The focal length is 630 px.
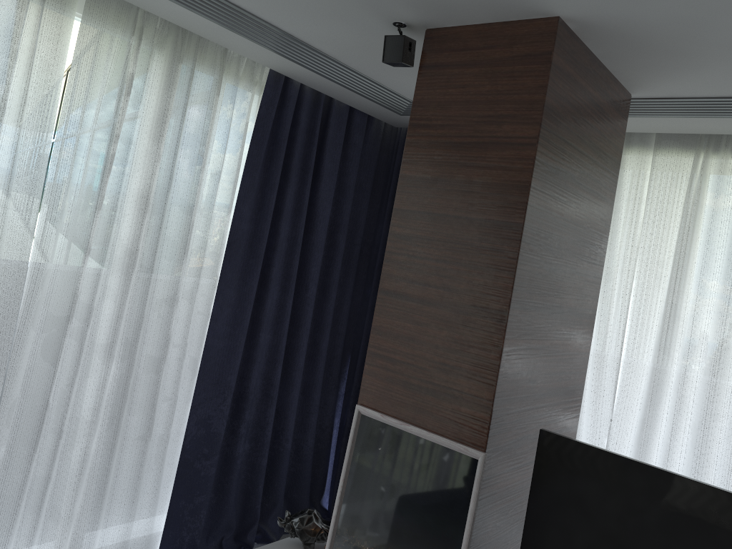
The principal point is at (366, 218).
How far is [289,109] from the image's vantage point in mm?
3333

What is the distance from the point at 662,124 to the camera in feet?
9.55

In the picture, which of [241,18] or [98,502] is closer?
[241,18]

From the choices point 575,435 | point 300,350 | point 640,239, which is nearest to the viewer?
point 575,435

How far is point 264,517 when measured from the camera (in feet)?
11.7

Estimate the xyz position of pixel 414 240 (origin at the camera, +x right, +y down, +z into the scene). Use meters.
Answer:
(0.16, 0.08, 2.15)

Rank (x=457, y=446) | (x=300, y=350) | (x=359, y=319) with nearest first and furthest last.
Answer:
(x=457, y=446), (x=300, y=350), (x=359, y=319)

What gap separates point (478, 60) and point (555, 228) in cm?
62

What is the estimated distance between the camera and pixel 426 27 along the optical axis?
2.25 metres

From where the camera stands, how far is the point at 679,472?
2.92 metres

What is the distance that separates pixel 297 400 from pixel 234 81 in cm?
180

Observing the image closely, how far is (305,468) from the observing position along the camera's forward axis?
3.74 meters

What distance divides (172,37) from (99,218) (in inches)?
33.8

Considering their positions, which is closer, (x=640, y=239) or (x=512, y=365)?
(x=512, y=365)

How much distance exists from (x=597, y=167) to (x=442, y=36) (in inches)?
29.7

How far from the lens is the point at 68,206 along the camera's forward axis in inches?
101

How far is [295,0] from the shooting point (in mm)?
2222

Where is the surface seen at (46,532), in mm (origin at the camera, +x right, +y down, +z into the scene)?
(-1331, 1313, 2633)

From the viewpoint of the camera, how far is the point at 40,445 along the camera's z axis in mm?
2579

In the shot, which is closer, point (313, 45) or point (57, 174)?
point (57, 174)

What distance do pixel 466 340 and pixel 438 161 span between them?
60 centimetres

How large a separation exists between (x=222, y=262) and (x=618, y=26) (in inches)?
81.5

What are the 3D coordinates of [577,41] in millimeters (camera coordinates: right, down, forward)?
(699, -582, 2083)
